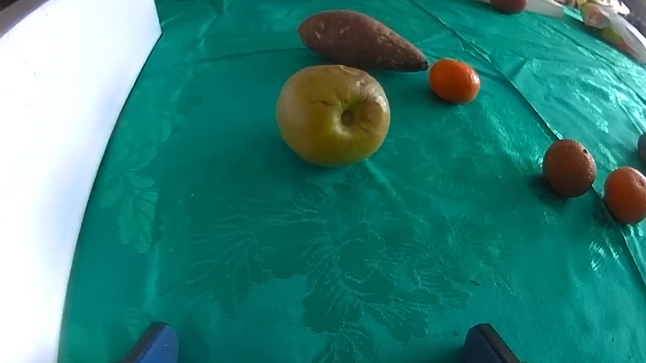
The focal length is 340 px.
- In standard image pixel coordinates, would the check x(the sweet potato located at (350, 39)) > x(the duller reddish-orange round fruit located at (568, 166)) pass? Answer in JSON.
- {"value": "no"}
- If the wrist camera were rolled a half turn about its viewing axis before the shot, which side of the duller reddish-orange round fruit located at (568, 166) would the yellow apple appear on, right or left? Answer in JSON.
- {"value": "right"}
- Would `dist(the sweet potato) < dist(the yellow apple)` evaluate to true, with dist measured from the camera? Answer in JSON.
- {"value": "no"}
